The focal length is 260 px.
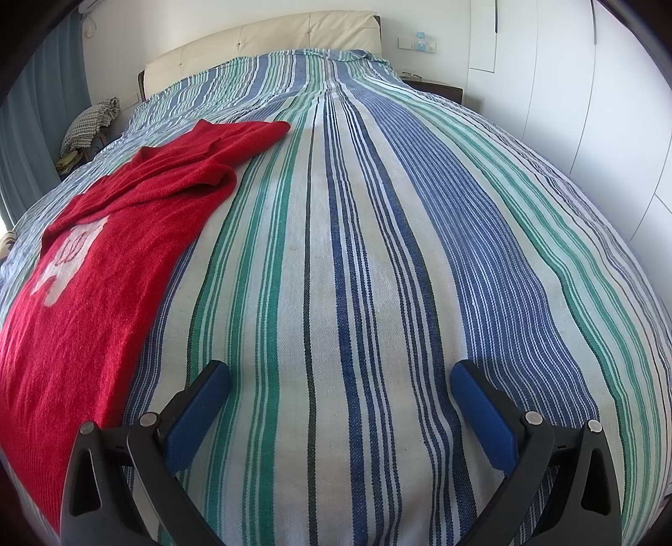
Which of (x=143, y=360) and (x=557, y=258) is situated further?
(x=557, y=258)

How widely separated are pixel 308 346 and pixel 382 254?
0.056 m

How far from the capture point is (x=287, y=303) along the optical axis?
10.8 cm

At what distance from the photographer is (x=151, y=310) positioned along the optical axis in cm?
10.6

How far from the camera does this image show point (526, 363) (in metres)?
0.083

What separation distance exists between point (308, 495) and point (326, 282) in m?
0.084

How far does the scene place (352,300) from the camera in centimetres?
10.6

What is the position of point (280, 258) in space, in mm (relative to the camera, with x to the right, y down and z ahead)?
(-28, -14, 125)

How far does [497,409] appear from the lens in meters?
0.060

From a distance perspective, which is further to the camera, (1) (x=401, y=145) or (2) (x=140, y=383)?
(1) (x=401, y=145)

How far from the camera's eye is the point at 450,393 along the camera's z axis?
0.269 feet

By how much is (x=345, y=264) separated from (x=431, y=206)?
0.227 feet

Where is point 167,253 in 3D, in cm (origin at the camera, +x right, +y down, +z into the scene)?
(-9.9, -2.0, 12.7)

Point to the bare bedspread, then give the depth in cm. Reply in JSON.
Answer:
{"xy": [378, 251], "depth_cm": 12.3}

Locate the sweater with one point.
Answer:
[97, 273]

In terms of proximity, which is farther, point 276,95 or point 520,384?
point 276,95

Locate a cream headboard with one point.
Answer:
[269, 38]

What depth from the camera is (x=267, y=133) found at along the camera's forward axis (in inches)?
8.99

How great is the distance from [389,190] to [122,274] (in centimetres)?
17.9

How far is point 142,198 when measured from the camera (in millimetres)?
176
